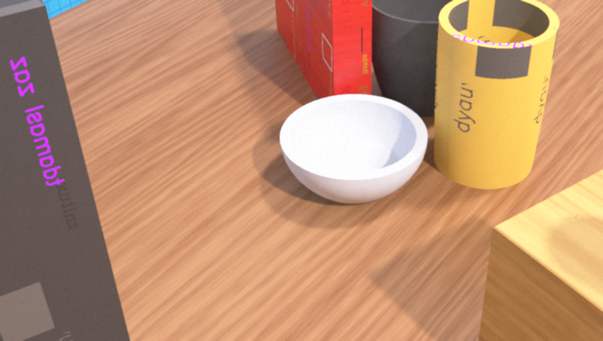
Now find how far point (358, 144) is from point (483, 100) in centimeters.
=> 7.1
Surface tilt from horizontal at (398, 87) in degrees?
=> 78
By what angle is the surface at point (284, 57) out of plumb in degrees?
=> 90
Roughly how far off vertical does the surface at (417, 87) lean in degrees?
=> 12
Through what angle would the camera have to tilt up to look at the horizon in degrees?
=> 38
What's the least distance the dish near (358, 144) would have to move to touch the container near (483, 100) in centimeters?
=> 0.6
